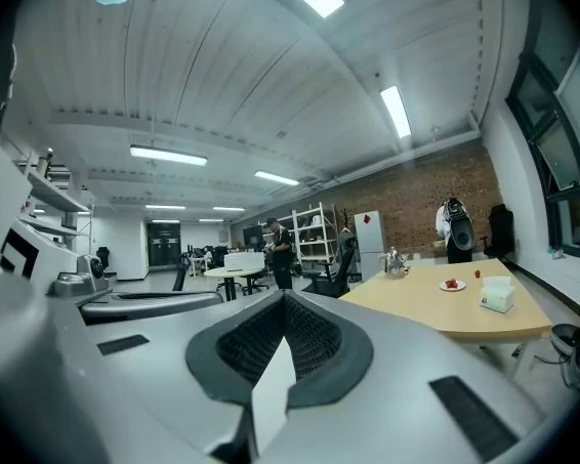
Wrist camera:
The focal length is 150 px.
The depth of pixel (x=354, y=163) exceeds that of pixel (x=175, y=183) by 49 centimeters.
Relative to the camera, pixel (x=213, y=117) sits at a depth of 161 centimeters.
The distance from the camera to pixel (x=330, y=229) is 419 centimeters.
